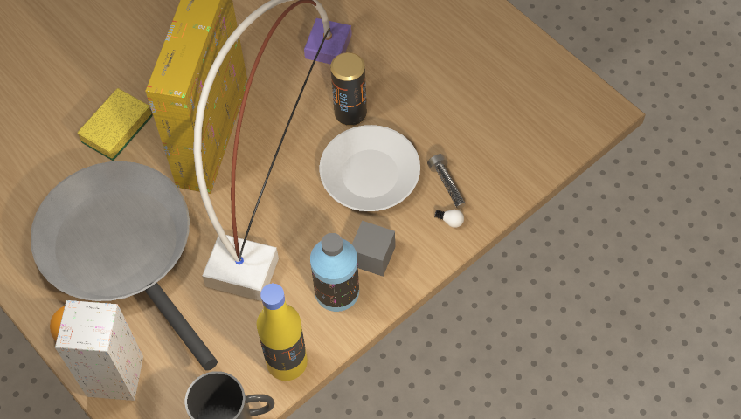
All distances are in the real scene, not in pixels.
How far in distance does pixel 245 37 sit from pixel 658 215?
117.8cm

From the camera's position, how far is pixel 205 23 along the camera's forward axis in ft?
5.607

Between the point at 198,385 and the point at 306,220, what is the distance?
337 mm

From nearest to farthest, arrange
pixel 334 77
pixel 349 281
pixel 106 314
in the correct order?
pixel 106 314 → pixel 349 281 → pixel 334 77

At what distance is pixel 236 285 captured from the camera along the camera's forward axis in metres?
1.761

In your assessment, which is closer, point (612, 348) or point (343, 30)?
point (343, 30)

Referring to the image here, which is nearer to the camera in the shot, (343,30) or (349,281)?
(349,281)

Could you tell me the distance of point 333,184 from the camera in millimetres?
1867

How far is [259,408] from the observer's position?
1.678 metres

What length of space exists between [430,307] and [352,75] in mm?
944

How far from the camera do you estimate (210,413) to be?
66.85 inches

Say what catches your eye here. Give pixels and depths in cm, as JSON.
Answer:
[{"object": "pan", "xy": [115, 239], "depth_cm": 183.8}, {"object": "can", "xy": [349, 88], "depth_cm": 184.1}]

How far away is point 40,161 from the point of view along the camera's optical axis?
6.283ft

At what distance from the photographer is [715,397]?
2534 mm

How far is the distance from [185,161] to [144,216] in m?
0.121

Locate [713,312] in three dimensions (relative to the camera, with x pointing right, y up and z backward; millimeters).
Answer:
(756, -228, -2630)

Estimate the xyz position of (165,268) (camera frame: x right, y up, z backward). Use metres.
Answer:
(-0.310, -0.089, -1.807)

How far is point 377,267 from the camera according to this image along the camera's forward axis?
5.850ft
